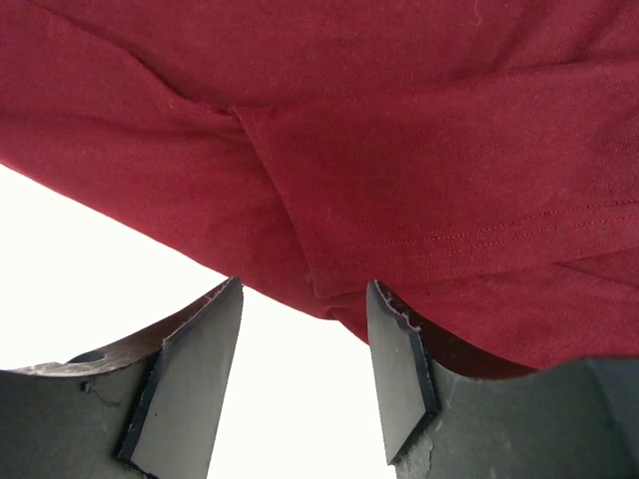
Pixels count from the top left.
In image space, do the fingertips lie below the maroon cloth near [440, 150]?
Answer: Yes.
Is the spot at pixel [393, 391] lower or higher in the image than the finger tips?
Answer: In the image, the spot at pixel [393, 391] appears lower than the finger tips.
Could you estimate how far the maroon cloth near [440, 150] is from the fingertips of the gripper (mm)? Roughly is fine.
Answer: It measures 93 millimeters.
